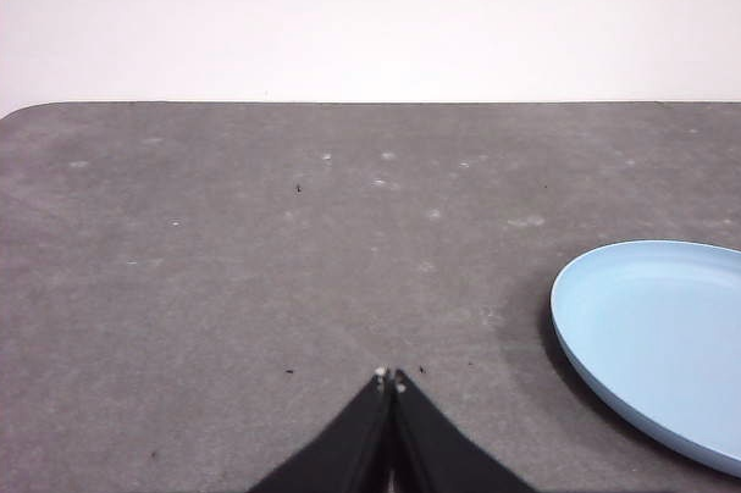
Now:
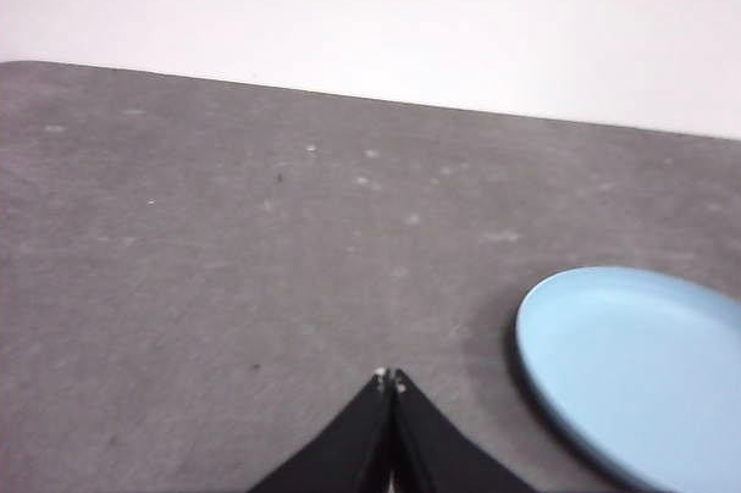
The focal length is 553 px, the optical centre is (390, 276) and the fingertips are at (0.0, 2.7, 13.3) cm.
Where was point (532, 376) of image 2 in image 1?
[571, 357]
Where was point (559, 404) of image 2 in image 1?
[601, 383]
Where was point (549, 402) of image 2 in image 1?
[592, 381]
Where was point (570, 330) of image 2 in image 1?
[607, 307]
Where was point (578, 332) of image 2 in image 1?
[615, 309]
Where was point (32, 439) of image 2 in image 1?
[76, 459]
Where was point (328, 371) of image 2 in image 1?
[362, 369]
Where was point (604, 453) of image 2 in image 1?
[654, 427]
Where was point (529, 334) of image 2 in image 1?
[562, 316]
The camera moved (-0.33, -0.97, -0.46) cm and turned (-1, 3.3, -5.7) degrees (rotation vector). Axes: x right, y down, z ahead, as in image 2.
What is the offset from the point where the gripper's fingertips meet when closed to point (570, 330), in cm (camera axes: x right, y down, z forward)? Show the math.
Match in image 1: (607, 307)
Lens distortion: small
With the camera's turn undone = (607, 307) rotated by (1, -3.3, 5.7) degrees = (567, 316)
Disparity in y = 316 − 330 = -14 px
Pixels from centre = 316 − 276 = 40 px
Depth = (focal length × move down − pixels from centre × move ahead) / disparity = (553 × (-0.97) − 40 × (-0.46)) / (-14) = (-536.41 − (-18.4)) / (-14) = -518.01 / (-14) = 37.0 cm
Right of the camera = (x − centre x) × depth / focal length = (570 − 390) × 37.0 / 553 = 12.0 cm
Down from the camera = (y − centre y) × depth / focal length = (330 − 276) × 37.0 / 553 = 3.6 cm
From the fingertips = (right, down, depth) − fingertips = (12.0, 3.6, 37.0) − (0.0, 2.7, 13.3) = (12.0, 0.9, 23.7) cm
Between the fingers? no
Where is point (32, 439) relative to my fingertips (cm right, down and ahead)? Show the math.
Match in image 1: (76, 459)
Lens distortion: small
With the camera's turn undone = (76, 459) rotated by (1, -3.3, 5.7) degrees = (17, 420)
Disparity in y = 420 − 439 = -19 px
Pixels from centre = 420 − 276 = 144 px
Depth = (focal length × move down − pixels from centre × move ahead) / disparity = (553 × (-0.97) − 144 × (-0.46)) / (-19) = (-536.41 − (-66.24)) / (-19) = -470.17 / (-19) = 24.7 cm
Right of the camera = (x − centre x) × depth / focal length = (32 − 390) × 24.7 / 553 = -16.0 cm
Down from the camera = (y − centre y) × depth / focal length = (439 − 276) × 24.7 / 553 = 7.3 cm
From the fingertips = (right, down, depth) − fingertips = (-16.0, 7.3, 24.7) − (0.0, 2.7, 13.3) = (-16.0, 4.6, 11.4) cm
Between the fingers? no
